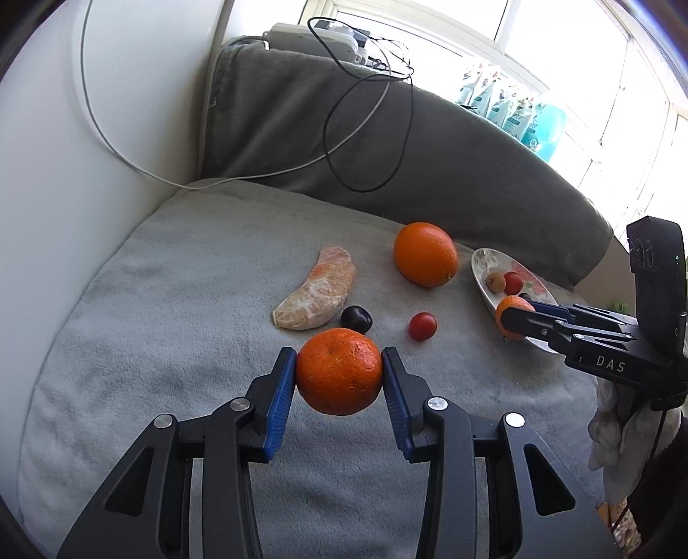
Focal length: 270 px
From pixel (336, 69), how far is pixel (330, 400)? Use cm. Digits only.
33.5

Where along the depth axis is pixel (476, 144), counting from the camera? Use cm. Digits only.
29.2

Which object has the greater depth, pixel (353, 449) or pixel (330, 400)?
pixel (353, 449)

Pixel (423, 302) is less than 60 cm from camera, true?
Yes.

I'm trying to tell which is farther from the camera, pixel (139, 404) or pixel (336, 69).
pixel (336, 69)

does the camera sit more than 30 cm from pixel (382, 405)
No.

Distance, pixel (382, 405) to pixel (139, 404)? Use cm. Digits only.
15.8

